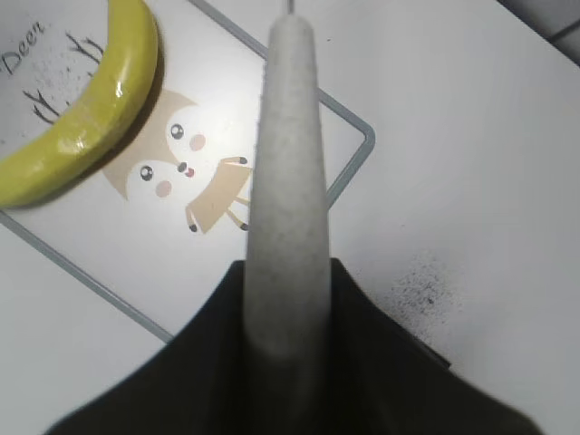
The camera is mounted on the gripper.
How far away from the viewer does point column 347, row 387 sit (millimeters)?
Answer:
74 millimeters or so.
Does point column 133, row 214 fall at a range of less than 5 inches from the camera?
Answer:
no
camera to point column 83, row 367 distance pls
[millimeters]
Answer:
Maybe 341 millimeters.
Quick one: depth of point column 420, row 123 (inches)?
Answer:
13.1 inches or so.
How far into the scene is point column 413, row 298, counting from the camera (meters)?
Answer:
Its depth is about 0.336 meters.
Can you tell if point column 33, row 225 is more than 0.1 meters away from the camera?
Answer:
yes
